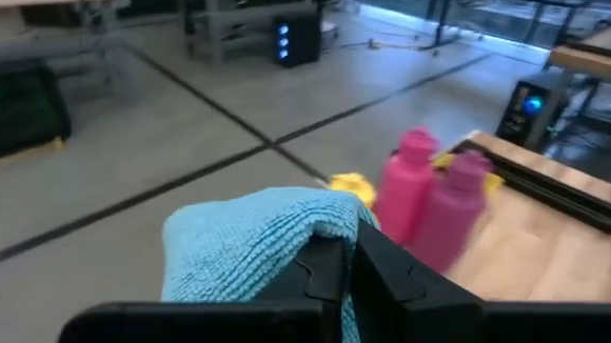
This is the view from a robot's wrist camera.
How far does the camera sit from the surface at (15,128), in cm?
227.6

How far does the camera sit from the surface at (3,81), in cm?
214.3

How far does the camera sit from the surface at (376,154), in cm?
243.1

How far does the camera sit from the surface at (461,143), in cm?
78.9

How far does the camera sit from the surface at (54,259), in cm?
160.9

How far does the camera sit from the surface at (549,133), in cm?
200.4

